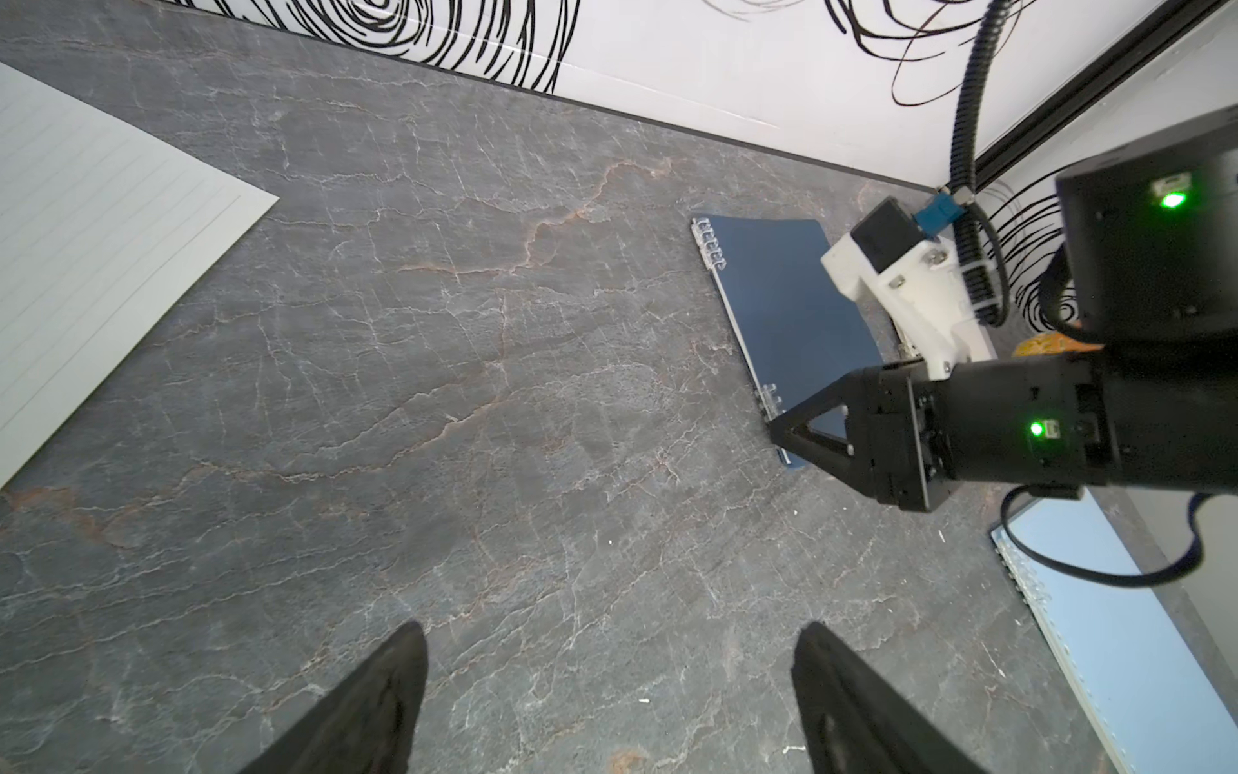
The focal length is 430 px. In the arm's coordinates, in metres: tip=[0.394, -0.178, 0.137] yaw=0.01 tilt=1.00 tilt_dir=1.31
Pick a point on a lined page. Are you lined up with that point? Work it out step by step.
Lined page: at (122, 216)
Going straight down, the gripper lands at: (508, 631)
Offset right in the image ≈ -0.203 m
Offset up in the image ≈ 0.167 m
Image right, in the arm's axes = (cos(yaw), sin(yaw)) = (cos(0.01), sin(0.01)) = (1.000, 0.010)
Image up, in the arm's axes = (-sin(yaw), cos(yaw)) = (-0.010, 1.000)
Move = offset right × image right + offset up × image up = -0.203 × (1.000, 0.010) + 0.167 × (-0.010, 1.000) = (-0.205, 0.165) m
Goal = tip + move = (0.394, -0.178) + (-0.205, 0.165) = (0.189, -0.013) m
Distance to move = √((-0.205)² + 0.165²) = 0.263 m
Lined up (within 0.02 m)? 0.263 ≥ 0.02, so no
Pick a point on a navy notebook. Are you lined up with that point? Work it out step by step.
Navy notebook: at (801, 329)
Going straight down, the gripper lands at: (508, 631)
Offset right in the image ≈ 0.225 m
Offset up in the image ≈ 0.214 m
Image right, in the arm's axes = (cos(yaw), sin(yaw)) = (cos(0.01), sin(0.01)) = (1.000, 0.010)
Image up, in the arm's axes = (-sin(yaw), cos(yaw)) = (-0.010, 1.000)
Move = offset right × image right + offset up × image up = 0.225 × (1.000, 0.010) + 0.214 × (-0.010, 1.000) = (0.223, 0.216) m
Goal = tip + move = (0.394, -0.178) + (0.223, 0.216) = (0.617, 0.038) m
Distance to move = √(0.223² + 0.216²) = 0.310 m
Lined up (within 0.02 m)? 0.310 ≥ 0.02, so no
